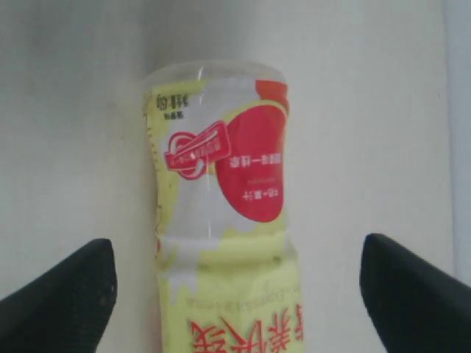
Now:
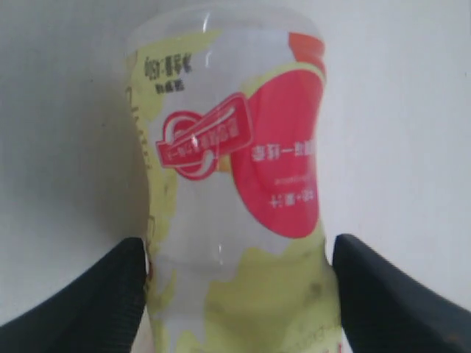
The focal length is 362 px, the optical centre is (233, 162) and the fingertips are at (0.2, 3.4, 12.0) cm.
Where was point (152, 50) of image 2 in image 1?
[162, 90]
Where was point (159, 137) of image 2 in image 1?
[166, 149]
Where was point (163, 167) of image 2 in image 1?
[168, 170]
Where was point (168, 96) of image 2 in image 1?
[173, 122]
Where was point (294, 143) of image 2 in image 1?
[262, 155]
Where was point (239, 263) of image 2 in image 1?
[220, 239]
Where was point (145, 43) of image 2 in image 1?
[157, 84]
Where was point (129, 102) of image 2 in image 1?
[145, 124]
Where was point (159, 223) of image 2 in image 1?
[165, 210]
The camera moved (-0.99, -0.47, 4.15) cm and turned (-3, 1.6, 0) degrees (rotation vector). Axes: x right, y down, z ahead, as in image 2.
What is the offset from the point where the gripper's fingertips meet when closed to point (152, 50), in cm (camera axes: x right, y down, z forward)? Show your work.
Match in image 1: (162, 90)
Lens distortion: small
Without the rotation = (162, 90) rotated by (3, -1.6, 0) degrees = (151, 70)
Disparity in y = 70 − 50 = 20 px
Pixels from centre = 70 − 162 = -92 px
Depth = (focal length × move down − pixels from centre × move ahead) / disparity = (362 × (-0.47) − (-92) × 4.15) / 20 = (-170.14 − (-381.8)) / 20 = 211.66 / 20 = 10.6 cm
Right of the camera = (x − centre x) × depth / focal length = (152 − 233) × 10.6 / 362 = -2.4 cm
Down from the camera = (y − centre y) × depth / focal length = (50 − 162) × 10.6 / 362 = -3.3 cm
From the fingertips = (right, down, depth) − fingertips = (-2.4, -3.3, 10.6) − (0.2, 3.4, 12.0) = (-2.6, -6.7, -1.4) cm
Would the fingertips close on that exact spot? no
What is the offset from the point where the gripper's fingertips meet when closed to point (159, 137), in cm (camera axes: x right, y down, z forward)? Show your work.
Match in image 1: (166, 149)
Lens distortion: small
Without the rotation = (166, 149) rotated by (3, -1.6, 0) degrees = (155, 130)
Disparity in y = 130 − 137 = -7 px, too small to triangulate
Estimated depth ≈ 10.2 cm
Right of the camera = (x − centre x) × depth / focal length = (159 − 233) × 10.2 / 362 = -2.1 cm
Down from the camera = (y − centre y) × depth / focal length = (137 − 162) × 10.2 / 362 = -0.7 cm
From the fingertips = (right, down, depth) − fingertips = (-2.1, -0.7, 10.2) − (0.2, 3.4, 12.0) = (-2.3, -4.1, -1.8) cm
Would the fingertips close on that exact spot? no
